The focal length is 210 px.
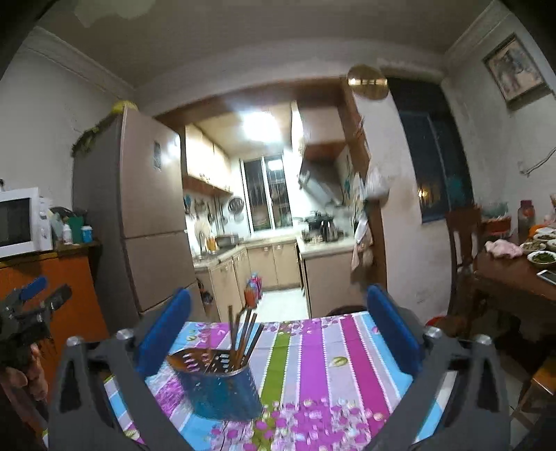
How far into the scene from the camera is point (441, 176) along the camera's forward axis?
1.417m

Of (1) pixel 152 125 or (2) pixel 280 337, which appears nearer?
(2) pixel 280 337

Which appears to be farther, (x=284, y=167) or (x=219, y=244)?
(x=284, y=167)

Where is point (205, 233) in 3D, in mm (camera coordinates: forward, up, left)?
(2987, -56, 1082)

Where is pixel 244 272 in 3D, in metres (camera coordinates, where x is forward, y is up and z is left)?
(2.852, -0.589, 0.482)

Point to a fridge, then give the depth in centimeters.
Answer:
[146,208], 95.8 centimeters

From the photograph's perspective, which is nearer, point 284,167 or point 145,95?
point 145,95

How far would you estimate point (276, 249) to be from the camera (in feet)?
10.486

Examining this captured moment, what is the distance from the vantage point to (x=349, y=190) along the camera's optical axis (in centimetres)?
200.7

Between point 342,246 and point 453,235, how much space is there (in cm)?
99.0

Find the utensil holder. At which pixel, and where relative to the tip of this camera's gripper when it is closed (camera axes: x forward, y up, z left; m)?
[222, 385], offset (0.136, -0.213, 0.092)

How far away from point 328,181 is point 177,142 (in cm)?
161.7

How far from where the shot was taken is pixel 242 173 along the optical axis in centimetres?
366.1

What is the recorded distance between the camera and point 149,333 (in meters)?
0.067

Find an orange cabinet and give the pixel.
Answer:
(52, 278)

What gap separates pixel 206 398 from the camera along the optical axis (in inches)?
10.78

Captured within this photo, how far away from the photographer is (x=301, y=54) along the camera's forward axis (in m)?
1.338

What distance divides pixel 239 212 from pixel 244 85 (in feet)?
7.991

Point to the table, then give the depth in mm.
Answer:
[348,364], 411 mm

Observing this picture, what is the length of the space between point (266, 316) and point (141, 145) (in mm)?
2158

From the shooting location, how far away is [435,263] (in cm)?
136.8

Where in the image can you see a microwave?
(21,222)
